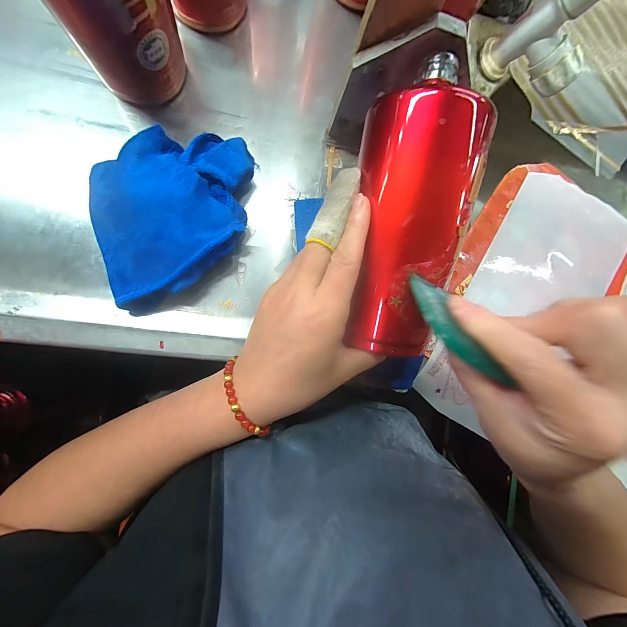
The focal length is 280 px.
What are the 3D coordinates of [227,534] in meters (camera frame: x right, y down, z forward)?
(-0.046, 0.120, 0.150)

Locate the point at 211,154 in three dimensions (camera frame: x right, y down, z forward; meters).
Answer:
(-0.084, -0.131, 0.229)

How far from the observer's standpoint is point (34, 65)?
0.233 m

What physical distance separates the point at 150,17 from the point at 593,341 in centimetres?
31.6

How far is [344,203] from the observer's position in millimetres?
182

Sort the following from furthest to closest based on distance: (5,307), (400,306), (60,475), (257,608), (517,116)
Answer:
(517,116) → (5,307) → (60,475) → (400,306) → (257,608)

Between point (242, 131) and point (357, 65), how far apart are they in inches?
4.92

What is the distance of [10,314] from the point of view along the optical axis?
0.229 meters

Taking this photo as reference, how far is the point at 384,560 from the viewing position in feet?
0.496

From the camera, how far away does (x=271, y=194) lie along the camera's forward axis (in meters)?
0.281

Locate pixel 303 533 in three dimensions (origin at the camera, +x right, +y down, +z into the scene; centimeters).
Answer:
(-0.5, 11.9, 15.0)

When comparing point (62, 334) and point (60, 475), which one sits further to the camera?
point (62, 334)

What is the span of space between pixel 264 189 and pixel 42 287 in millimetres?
215

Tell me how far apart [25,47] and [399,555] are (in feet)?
1.529

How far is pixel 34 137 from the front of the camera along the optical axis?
0.229m

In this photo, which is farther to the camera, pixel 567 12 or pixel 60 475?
pixel 567 12

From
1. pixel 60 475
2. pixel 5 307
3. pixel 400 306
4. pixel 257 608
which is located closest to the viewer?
pixel 257 608

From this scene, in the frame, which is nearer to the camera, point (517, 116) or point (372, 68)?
point (372, 68)

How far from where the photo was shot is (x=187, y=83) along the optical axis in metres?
0.259

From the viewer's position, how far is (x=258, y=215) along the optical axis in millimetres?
279

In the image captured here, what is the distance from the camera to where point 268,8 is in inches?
10.58

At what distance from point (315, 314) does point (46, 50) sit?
326 millimetres

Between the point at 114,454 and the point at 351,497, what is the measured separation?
173 millimetres
